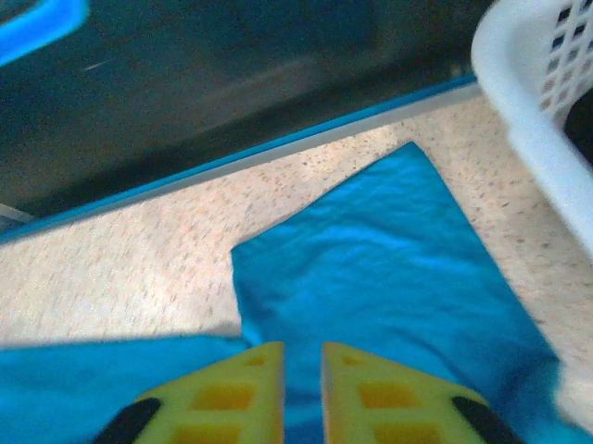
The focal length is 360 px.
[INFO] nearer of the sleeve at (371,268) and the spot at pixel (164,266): sleeve at (371,268)
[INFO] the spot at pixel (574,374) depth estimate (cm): 19.8
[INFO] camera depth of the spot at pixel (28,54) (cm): 21.2
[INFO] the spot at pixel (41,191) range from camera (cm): 34.1
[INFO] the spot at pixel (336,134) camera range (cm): 29.4
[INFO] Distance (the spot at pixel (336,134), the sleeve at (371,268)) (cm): 11.4
